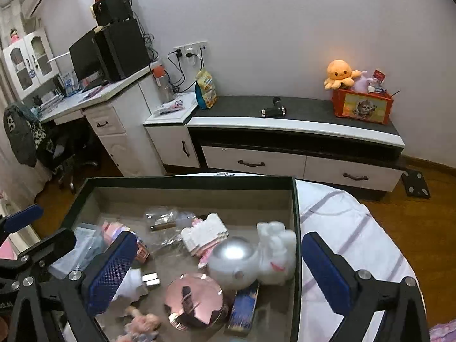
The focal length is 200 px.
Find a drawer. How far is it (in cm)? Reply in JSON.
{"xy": [265, 162], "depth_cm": 105.4}
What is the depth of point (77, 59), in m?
1.102
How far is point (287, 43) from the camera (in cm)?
85.1
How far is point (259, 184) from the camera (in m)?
0.195
